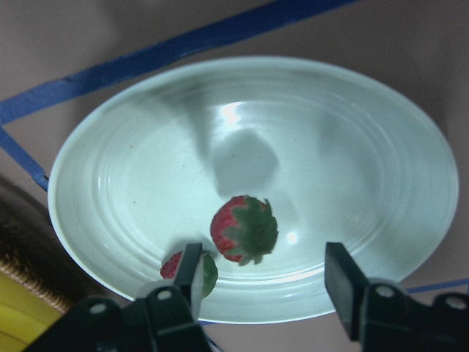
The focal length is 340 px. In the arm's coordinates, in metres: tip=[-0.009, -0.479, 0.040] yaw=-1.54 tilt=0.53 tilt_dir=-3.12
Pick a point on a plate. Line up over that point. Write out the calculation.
Plate: pixel (352, 166)
Spot straight below the gripper: (264, 250)
Gap right in the image ~ 0.044 m
Gap up in the image ~ 0.025 m
Image right, in the arm's axes = (cos(yaw), sin(yaw)) = (cos(-1.54), sin(-1.54)) = (0.031, -1.000)
Image up, in the arm's axes = (-sin(yaw), cos(yaw)) = (1.000, 0.031)
Move = gap right * image right + gap up * image up = 0.044 * (0.031, -1.000) + 0.025 * (1.000, 0.031) = (0.026, -0.043) m
Goal = tip + move = (-0.009, -0.479) + (0.026, -0.043) = (0.017, -0.522) m
Length of the move = sqrt(0.026**2 + (-0.043)**2) = 0.050 m
Lined up to begin with (within 0.02 m)? 0.050 >= 0.02, so no
